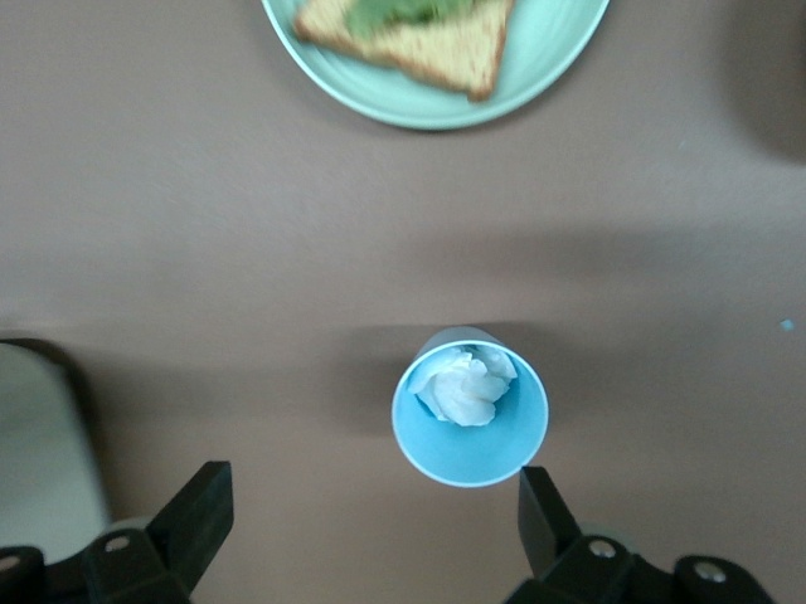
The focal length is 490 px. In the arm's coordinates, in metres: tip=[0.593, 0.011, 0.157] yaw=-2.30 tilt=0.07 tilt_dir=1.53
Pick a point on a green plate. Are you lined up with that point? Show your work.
Green plate: at (556, 52)
Spot straight below the gripper: (398, 395)
Gap right in the image ≈ 0.090 m
Gap up in the image ≈ 0.188 m
Image right, in the arm's axes = (cos(yaw), sin(yaw)) = (cos(-2.30), sin(-2.30)) = (-0.666, -0.746)
Image up, in the arm's axes = (-sin(yaw), cos(yaw)) = (0.746, -0.666)
Move = gap right × image right + gap up × image up = 0.090 × (-0.666, -0.746) + 0.188 × (0.746, -0.666) = (0.080, -0.192) m
New position = tip + move = (0.593, 0.011) + (0.080, -0.192) = (0.673, -0.181) m
Distance to move = √(0.080² + (-0.192)²) = 0.208 m
Lined up (within 0.02 m)? 0.208 ≥ 0.02, so no
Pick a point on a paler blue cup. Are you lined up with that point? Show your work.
Paler blue cup: at (471, 454)
Spot straight below the gripper: (398, 395)
Gap right in the image ≈ 0.039 m
Gap up in the image ≈ -0.036 m
Image right, in the arm's axes = (cos(yaw), sin(yaw)) = (cos(-2.30), sin(-2.30)) = (-0.666, -0.746)
Image up, in the arm's axes = (-sin(yaw), cos(yaw)) = (0.746, -0.666)
Move = gap right × image right + gap up × image up = 0.039 × (-0.666, -0.746) + (-0.036) × (0.746, -0.666) = (-0.053, -0.005) m
New position = tip + move = (0.593, 0.011) + (-0.053, -0.005) = (0.540, 0.006) m
Distance to move = √((-0.053)² + (-0.005)²) = 0.053 m
Lined up (within 0.02 m)? 0.053 ≥ 0.02, so no
